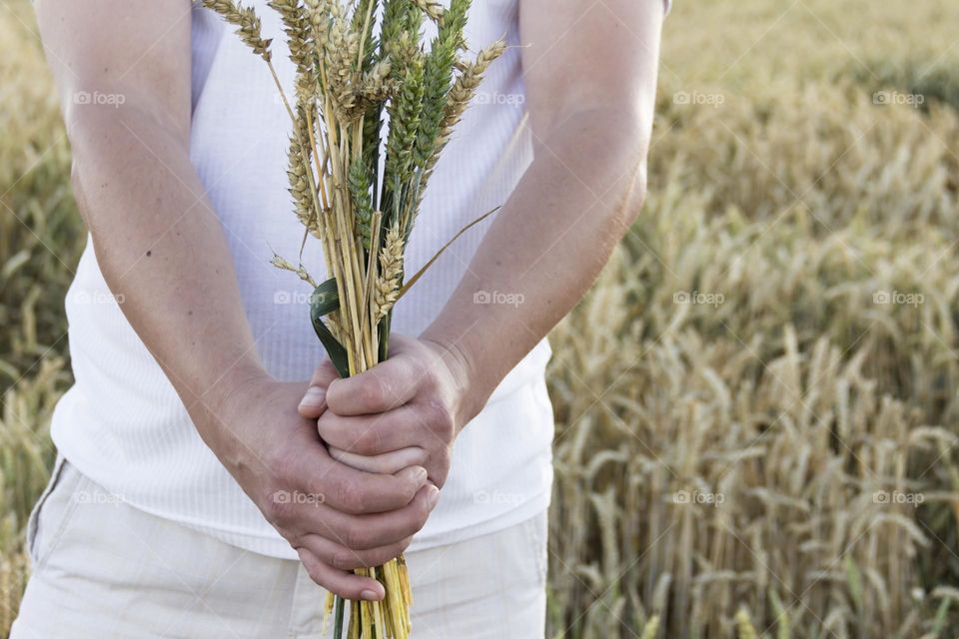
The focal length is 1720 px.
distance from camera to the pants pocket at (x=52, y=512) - 1.38 meters
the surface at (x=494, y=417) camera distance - 1.38 meters
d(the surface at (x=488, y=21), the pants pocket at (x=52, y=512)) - 0.53 meters
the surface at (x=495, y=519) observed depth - 1.36 meters
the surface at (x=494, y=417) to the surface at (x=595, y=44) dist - 0.31 meters
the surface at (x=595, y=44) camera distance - 1.36 meters
